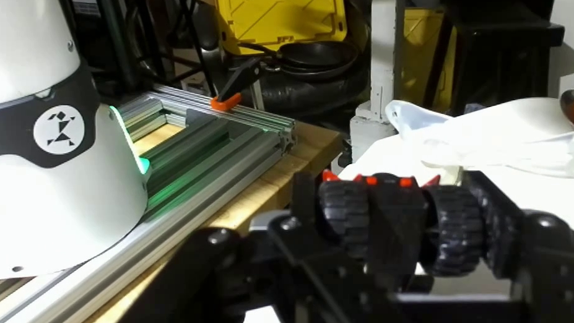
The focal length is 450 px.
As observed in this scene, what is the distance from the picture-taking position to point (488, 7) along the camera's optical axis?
1563mm

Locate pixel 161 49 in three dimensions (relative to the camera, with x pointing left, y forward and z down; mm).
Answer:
(684, 2499, -618)

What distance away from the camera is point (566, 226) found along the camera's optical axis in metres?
0.120

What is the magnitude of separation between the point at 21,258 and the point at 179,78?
2.131 metres

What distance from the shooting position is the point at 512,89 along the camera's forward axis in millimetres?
1538

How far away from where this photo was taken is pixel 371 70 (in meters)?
1.812

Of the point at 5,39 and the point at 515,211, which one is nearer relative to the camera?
the point at 515,211

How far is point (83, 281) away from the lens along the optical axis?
37.3 centimetres

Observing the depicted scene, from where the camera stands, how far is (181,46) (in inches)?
96.90

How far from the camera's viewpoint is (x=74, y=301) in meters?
0.369

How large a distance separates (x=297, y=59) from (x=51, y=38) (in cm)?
145.4

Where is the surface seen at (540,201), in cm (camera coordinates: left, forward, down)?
(-15.3, 26.8, 2.4)

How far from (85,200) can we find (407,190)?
0.984ft

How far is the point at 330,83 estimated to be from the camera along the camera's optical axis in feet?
5.817

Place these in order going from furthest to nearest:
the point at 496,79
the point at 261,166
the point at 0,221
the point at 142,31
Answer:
the point at 142,31 > the point at 496,79 > the point at 261,166 > the point at 0,221

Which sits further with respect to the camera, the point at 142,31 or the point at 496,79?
the point at 142,31

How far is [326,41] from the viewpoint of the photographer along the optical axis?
6.005 ft

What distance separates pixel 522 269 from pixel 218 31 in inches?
70.48

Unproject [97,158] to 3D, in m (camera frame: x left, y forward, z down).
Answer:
(0.152, 0.374, -0.003)

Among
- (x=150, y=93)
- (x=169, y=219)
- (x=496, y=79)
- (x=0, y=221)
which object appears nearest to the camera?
(x=0, y=221)

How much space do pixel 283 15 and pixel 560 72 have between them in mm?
1047

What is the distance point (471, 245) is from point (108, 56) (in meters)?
0.639

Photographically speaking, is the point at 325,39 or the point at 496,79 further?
the point at 325,39
